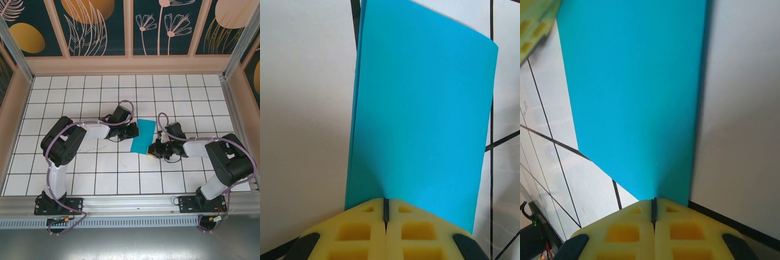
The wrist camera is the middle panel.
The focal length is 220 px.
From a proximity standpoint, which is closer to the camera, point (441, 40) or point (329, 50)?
point (329, 50)

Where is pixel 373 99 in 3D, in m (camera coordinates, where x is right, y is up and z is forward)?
(-0.006, 0.012, 0.087)

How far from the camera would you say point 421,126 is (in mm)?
106

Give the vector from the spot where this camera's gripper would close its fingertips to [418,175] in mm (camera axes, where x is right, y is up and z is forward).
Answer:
(16, 12, 14)

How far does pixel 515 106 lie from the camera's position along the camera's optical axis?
0.174 m

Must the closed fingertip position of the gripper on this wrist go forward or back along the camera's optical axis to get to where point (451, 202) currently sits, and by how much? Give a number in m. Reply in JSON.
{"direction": "forward", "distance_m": 0.036}

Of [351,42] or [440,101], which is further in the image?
[440,101]

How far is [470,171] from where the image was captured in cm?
13.9

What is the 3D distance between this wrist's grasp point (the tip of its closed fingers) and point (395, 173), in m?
0.016

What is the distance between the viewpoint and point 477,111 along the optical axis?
0.446 feet

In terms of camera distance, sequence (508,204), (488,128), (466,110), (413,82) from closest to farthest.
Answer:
(413,82) < (466,110) < (488,128) < (508,204)

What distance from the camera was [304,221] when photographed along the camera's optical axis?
2.91 inches

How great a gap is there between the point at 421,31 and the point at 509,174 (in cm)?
14.3

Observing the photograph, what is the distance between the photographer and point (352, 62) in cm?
8.0

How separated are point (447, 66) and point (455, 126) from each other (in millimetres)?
34

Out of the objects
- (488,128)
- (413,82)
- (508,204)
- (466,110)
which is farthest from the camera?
(508,204)

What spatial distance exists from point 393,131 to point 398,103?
0.041 feet

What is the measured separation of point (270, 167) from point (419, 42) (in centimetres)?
8.0

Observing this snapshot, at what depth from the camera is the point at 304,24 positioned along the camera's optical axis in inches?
2.66

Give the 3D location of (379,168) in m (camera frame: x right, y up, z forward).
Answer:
(-0.005, -0.017, 0.092)

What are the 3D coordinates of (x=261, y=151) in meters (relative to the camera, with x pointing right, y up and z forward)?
(-0.039, -0.006, 0.063)

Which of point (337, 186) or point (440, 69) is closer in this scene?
point (337, 186)

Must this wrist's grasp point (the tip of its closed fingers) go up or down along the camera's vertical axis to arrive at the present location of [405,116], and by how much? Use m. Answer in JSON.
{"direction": "up", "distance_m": 0.041}

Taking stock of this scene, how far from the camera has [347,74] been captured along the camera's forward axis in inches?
3.10

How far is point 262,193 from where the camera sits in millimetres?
65

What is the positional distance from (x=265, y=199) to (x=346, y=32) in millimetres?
63

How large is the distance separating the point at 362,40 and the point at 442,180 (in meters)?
0.084
